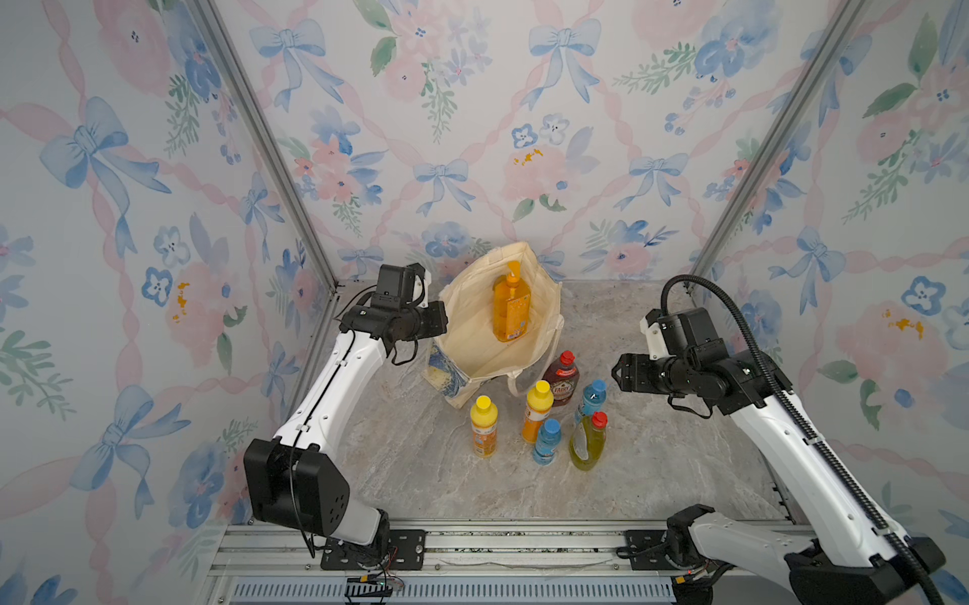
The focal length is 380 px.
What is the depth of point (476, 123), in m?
0.895
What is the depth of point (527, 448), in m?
0.892
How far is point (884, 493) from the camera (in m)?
0.655
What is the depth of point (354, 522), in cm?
57.5
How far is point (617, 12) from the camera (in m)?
0.738
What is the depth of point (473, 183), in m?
1.007
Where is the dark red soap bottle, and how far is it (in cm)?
(562, 376), 85.5 cm
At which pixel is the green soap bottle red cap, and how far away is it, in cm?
(586, 443), 78.4 cm
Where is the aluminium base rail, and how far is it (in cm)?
(469, 562), 74.8 cm
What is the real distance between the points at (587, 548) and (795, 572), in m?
0.408
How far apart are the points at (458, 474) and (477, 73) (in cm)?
88.7
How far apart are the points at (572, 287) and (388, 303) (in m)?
0.762
